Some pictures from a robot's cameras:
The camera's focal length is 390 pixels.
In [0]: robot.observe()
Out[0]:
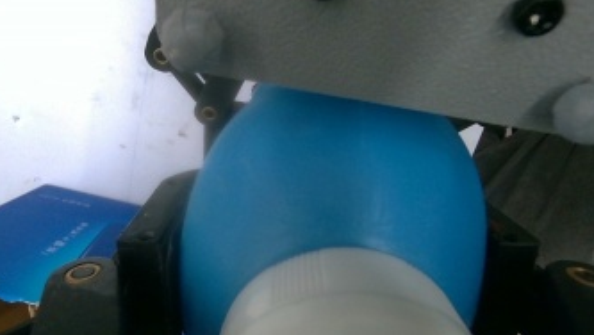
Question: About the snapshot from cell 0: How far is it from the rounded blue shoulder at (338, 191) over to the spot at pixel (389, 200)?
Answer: 0.9cm

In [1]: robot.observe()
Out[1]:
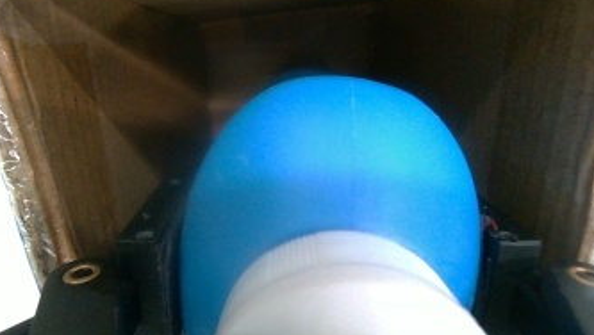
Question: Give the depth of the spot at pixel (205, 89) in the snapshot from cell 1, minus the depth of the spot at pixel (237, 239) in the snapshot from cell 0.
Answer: 14.2cm

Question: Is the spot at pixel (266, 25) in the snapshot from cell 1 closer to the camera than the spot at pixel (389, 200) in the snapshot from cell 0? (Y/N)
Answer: N

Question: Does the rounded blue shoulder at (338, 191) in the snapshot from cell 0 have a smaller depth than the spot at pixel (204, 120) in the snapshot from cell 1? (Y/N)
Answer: Y

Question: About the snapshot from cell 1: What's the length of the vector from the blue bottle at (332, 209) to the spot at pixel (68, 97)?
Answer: 5.5cm

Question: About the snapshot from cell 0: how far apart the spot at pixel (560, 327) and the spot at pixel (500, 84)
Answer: 4.1cm

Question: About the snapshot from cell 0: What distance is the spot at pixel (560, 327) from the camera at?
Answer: 6.6cm

